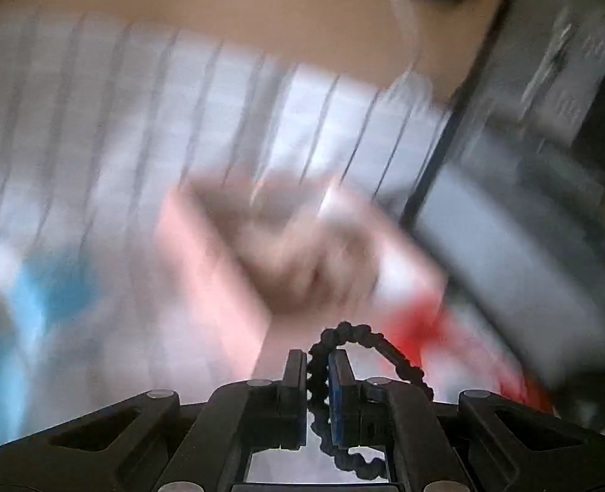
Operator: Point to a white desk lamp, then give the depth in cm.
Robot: can't see any white desk lamp
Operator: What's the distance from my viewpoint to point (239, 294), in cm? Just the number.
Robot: 29.6
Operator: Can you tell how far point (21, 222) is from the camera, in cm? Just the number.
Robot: 34.4
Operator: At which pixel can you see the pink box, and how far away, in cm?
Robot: (221, 271), 31.3cm
